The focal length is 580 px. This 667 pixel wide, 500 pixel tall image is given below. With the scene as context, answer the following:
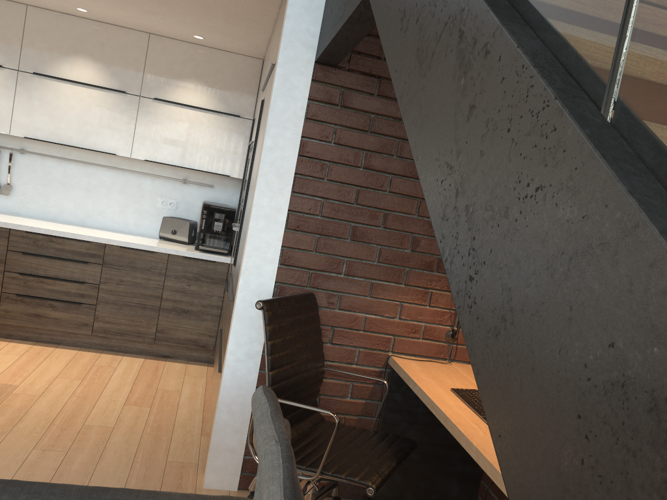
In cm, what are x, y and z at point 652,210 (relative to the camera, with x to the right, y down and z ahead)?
(23, -3, 42)

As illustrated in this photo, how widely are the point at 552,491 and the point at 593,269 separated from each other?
0.59 feet

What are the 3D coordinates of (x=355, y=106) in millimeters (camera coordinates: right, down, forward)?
(101, -647, 2601)

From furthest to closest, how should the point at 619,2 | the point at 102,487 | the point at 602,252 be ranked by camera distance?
the point at 102,487 > the point at 619,2 > the point at 602,252

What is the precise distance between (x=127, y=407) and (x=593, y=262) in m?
3.40

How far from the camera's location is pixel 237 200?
16.1 feet

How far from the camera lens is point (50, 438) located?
2878 mm

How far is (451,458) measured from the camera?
2.87 m

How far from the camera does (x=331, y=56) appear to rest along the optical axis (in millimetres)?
2404

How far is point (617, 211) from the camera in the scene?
17.3 inches

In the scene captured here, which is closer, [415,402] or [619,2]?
[619,2]

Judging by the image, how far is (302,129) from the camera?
2.57 metres

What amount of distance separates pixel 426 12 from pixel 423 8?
36 millimetres

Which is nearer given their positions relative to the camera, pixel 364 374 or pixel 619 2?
pixel 619 2

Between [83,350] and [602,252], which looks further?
[83,350]

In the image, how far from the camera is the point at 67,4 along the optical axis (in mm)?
3963

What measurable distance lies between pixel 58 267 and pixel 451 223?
4028 millimetres

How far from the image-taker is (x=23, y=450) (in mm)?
2720

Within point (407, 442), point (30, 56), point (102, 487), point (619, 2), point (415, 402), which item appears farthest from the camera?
point (30, 56)

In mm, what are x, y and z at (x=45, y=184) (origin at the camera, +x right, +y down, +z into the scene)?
(-2308, -524, 4625)

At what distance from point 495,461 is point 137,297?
10.6 ft

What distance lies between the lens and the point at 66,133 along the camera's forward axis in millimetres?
4315

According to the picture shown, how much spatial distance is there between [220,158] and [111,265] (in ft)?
3.80
